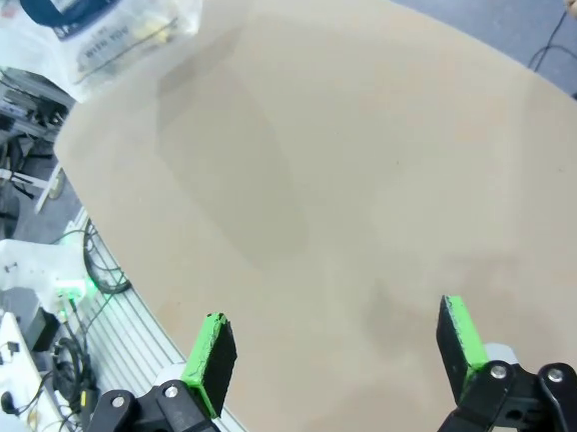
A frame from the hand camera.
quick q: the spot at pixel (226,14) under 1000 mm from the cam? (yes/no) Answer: Yes.
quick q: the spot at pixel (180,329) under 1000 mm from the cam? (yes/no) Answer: Yes.
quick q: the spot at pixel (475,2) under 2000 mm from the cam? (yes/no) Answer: Yes.
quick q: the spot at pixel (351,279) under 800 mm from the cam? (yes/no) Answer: Yes.
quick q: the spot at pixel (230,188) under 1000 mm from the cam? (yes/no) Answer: Yes.
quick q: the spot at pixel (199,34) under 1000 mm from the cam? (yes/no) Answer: Yes.
